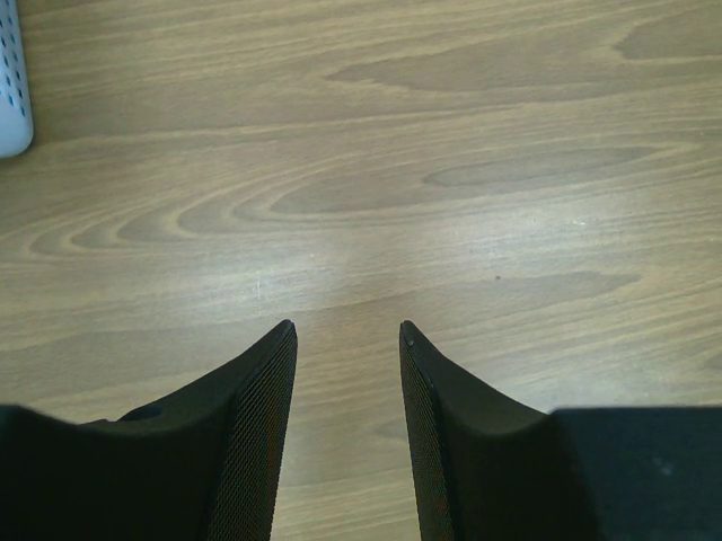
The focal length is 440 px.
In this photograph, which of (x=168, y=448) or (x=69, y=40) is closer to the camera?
(x=168, y=448)

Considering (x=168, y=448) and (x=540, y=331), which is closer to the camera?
(x=168, y=448)

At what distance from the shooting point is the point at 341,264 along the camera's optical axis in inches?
10.65

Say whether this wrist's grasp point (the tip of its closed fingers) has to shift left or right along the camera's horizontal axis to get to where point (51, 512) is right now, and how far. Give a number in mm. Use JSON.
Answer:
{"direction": "left", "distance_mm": 21}

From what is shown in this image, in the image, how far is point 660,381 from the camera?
11.04 inches

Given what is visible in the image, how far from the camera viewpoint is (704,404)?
0.282m

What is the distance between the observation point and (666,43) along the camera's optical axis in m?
0.290

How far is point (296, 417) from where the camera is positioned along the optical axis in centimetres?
26.5

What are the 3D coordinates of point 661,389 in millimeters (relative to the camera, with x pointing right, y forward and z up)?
(191, 280, -72)

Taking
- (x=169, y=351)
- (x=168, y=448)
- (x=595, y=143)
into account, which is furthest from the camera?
(x=595, y=143)

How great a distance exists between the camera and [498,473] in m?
0.047

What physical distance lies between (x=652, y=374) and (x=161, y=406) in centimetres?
30.2

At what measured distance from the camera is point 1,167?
10.25 inches

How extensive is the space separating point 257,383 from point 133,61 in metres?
0.262

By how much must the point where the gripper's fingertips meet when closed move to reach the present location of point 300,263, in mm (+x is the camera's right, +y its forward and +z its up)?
(-33, 119, 25)

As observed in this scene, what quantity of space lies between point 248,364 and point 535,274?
22.1 cm

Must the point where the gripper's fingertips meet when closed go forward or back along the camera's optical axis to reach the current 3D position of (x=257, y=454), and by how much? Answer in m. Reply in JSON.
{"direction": "back", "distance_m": 0.057}

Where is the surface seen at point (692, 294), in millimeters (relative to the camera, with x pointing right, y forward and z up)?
(213, 284, -12)

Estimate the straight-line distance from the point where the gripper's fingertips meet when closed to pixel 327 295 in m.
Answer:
0.121

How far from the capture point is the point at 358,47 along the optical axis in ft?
0.907

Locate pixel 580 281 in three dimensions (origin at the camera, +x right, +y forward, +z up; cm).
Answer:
(13.7, 27.9, -0.3)

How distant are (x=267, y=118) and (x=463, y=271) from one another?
0.502ft

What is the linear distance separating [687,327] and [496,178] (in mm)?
157

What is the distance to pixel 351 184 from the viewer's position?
27.3 cm

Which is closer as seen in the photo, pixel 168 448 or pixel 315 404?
pixel 168 448

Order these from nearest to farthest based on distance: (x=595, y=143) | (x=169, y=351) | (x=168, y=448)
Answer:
(x=168, y=448) < (x=169, y=351) < (x=595, y=143)

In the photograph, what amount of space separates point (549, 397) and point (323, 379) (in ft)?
0.467
